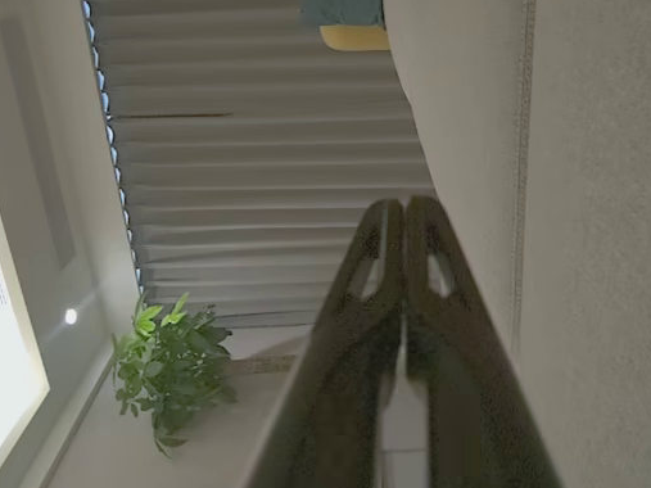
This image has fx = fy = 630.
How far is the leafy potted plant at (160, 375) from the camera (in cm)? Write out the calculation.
Real size ≈ 69.0 cm
Opposite edges: (121, 407), (219, 327)
Size in pixels = √((219 - 121)² + (407 - 327)²) = 127 px
Depth = focal length · real size / size in pixels = 630 · 69.0 / 127 = 342.3 cm
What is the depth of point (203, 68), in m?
3.85
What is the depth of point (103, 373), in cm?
415.5
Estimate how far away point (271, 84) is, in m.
3.90
